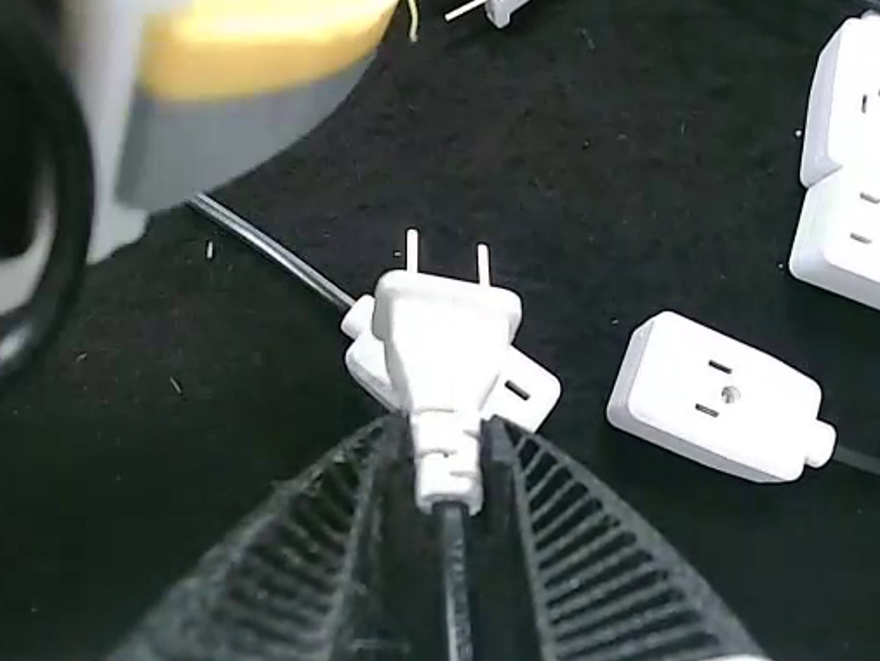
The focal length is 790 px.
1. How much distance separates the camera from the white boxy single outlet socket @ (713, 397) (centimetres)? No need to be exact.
Roughly 20 centimetres from the viewpoint.
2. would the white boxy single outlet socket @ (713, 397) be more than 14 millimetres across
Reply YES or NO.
YES
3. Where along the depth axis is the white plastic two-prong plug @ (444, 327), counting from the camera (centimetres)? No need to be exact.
Close to 13 centimetres.
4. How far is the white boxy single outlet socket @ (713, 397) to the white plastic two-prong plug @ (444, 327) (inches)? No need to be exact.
About 4 inches, straight-line.
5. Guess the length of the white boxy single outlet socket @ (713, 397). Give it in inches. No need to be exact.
close to 2 inches
